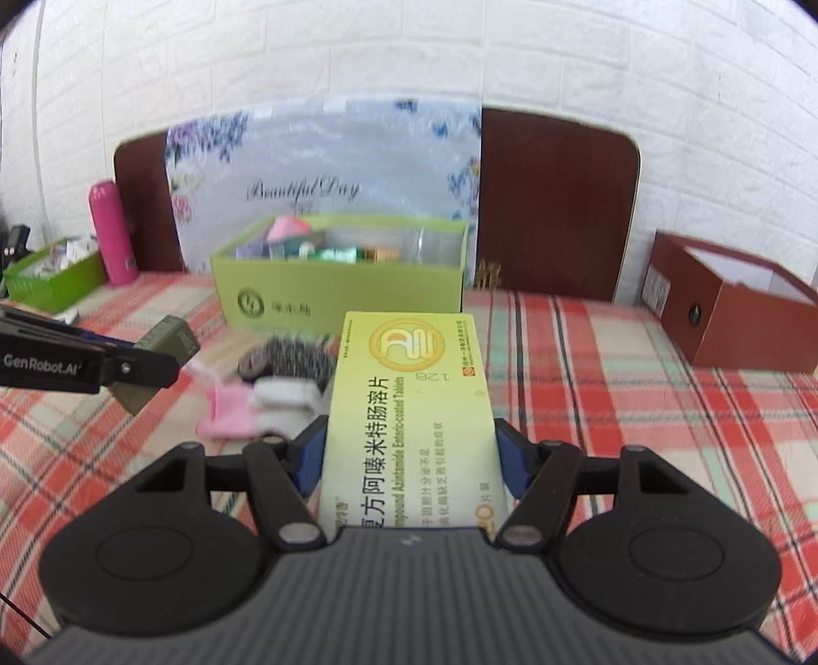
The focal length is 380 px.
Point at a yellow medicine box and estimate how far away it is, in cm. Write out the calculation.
Position in the image: (409, 388)
Opposite edges: (329, 423), (493, 423)
Size in the image = 493 - 329 = 164 px
True size ≈ 5.9 cm
Depth = focal length × true size / size in the image = 380 × 5.9 / 164 = 13.7 cm
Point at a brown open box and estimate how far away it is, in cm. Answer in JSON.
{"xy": [736, 317], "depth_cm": 30.5}
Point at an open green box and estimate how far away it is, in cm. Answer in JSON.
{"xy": [347, 291], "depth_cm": 37.2}
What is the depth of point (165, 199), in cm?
51.6
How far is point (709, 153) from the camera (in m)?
0.374
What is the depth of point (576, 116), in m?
0.401
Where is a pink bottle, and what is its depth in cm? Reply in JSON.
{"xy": [112, 236], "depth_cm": 50.5}
